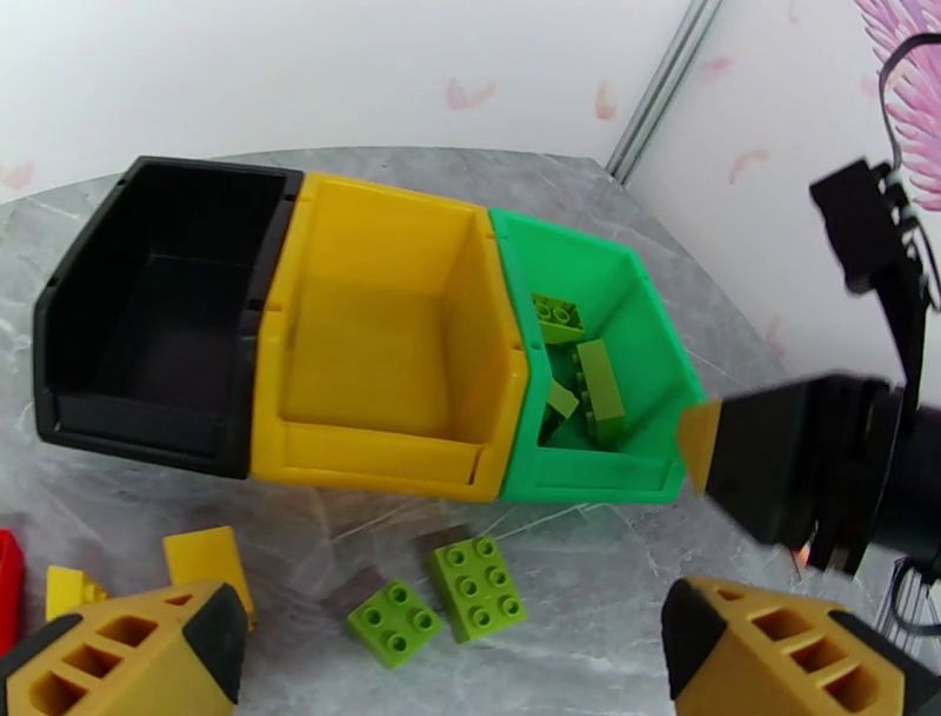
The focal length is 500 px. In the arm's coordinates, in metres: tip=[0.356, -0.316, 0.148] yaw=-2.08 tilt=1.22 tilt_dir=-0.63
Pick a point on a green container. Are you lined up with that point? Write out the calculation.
Green container: at (551, 259)
Spot straight below the gripper: (363, 670)
Offset right in the picture ~ 0.096 m
Offset up in the picture ~ 0.259 m
Picture right, in the arm's axes = (cos(yaw), sin(yaw)) = (cos(-2.08), sin(-2.08)) = (-0.487, -0.873)
Picture up, in the arm's axes = (-sin(yaw), cos(yaw)) = (0.873, -0.487)
Move = offset right * picture right + offset up * picture up = 0.096 * (-0.487, -0.873) + 0.259 * (0.873, -0.487) = (0.179, -0.210) m
Target = tip + move = (0.356, -0.316) + (0.179, -0.210) = (0.535, -0.526) m
Distance to move = sqrt(0.179**2 + (-0.210)**2) = 0.276 m
Lined up (within 0.02 m)? 0.276 >= 0.02, so no
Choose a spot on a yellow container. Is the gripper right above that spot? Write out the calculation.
Yellow container: at (393, 371)
Spot straight below the gripper: (363, 670)
Offset right in the picture ~ 0.003 m
Offset up in the picture ~ 0.176 m
Picture right, in the arm's axes = (cos(yaw), sin(yaw)) = (cos(-2.08), sin(-2.08)) = (-0.487, -0.873)
Picture up, in the arm's axes = (-sin(yaw), cos(yaw)) = (0.873, -0.487)
Move = offset right * picture right + offset up * picture up = 0.003 * (-0.487, -0.873) + 0.176 * (0.873, -0.487) = (0.152, -0.088) m
Target = tip + move = (0.356, -0.316) + (0.152, -0.088) = (0.508, -0.404) m
Distance to move = sqrt(0.152**2 + (-0.088)**2) = 0.176 m
Lined up (within 0.02 m)? 0.176 >= 0.02, so no
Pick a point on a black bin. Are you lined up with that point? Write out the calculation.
Black bin: at (148, 317)
Spot straight below the gripper: (363, 670)
Offset right in the picture ~ -0.161 m
Offset up in the picture ~ 0.178 m
Picture right, in the arm's axes = (cos(yaw), sin(yaw)) = (cos(-2.08), sin(-2.08)) = (-0.487, -0.873)
Picture up, in the arm's axes = (-sin(yaw), cos(yaw)) = (0.873, -0.487)
Move = offset right * picture right + offset up * picture up = -0.161 * (-0.487, -0.873) + 0.178 * (0.873, -0.487) = (0.234, 0.054) m
Target = tip + move = (0.356, -0.316) + (0.234, 0.054) = (0.590, -0.262) m
Distance to move = sqrt(0.234**2 + 0.054**2) = 0.240 m
Lined up (within 0.02 m)? 0.240 >= 0.02, so no
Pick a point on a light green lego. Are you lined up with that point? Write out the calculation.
Light green lego: at (602, 404)
Spot straight below the gripper: (363, 670)
Offset right in the picture ~ 0.129 m
Offset up in the picture ~ 0.155 m
Picture right, in the arm's axes = (cos(yaw), sin(yaw)) = (cos(-2.08), sin(-2.08)) = (-0.487, -0.873)
Picture up, in the arm's axes = (-sin(yaw), cos(yaw)) = (0.873, -0.487)
Move = offset right * picture right + offset up * picture up = 0.129 * (-0.487, -0.873) + 0.155 * (0.873, -0.487) = (0.072, -0.188) m
Target = tip + move = (0.356, -0.316) + (0.072, -0.188) = (0.428, -0.504) m
Distance to move = sqrt(0.072**2 + (-0.188)**2) = 0.201 m
Lined up (within 0.02 m)? 0.201 >= 0.02, so no
